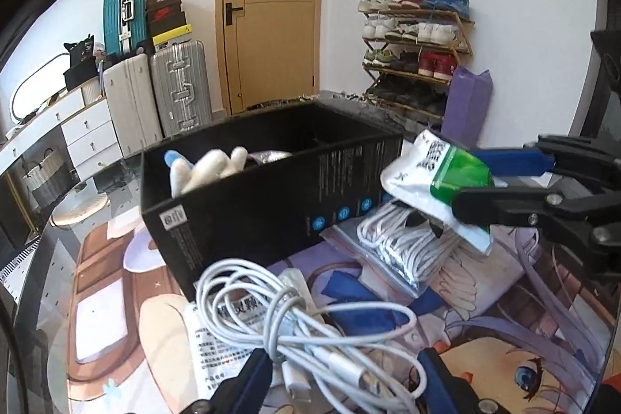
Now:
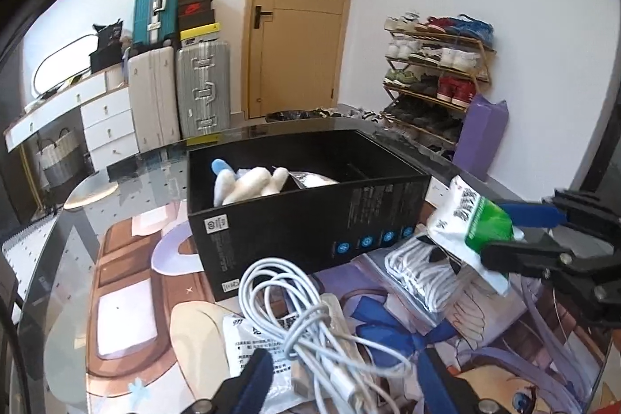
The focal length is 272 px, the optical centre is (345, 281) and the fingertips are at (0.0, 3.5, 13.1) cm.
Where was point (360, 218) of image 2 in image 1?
[331, 189]
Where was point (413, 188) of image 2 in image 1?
[385, 148]
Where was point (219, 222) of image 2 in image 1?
[176, 215]
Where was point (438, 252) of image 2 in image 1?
[416, 216]
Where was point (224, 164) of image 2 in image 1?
[176, 154]
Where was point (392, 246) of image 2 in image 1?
[366, 214]
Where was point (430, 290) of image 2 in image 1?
[409, 257]
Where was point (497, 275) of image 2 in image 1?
[476, 229]
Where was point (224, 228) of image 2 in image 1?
[183, 221]
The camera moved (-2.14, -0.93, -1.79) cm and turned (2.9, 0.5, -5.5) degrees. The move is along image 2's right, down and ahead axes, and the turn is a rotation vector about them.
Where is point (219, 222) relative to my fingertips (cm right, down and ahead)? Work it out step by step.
Match in image 1: (176, 215)
Lens distortion: too large to triangulate
Depth by eye ~ 13.5 cm
Right of the camera ~ -6.9 cm
Down from the camera ~ -3.3 cm
From the fingertips = (right, down, depth) - fingertips = (-6.9, -3.3, 13.5) - (0.0, 3.5, 13.1) = (-6.9, -6.8, 0.4) cm
Between the fingers? no
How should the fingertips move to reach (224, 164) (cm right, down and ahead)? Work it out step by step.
Match in image 1: (176, 154)
Lens distortion: too large to triangulate
Depth by eye ~ 15.2 cm
Right of the camera ~ -7.9 cm
Down from the camera ~ -7.6 cm
From the fingertips = (right, down, depth) - fingertips = (-7.9, -7.6, 15.2) - (0.0, 3.5, 13.1) = (-7.9, -11.1, 2.1) cm
Between the fingers? no
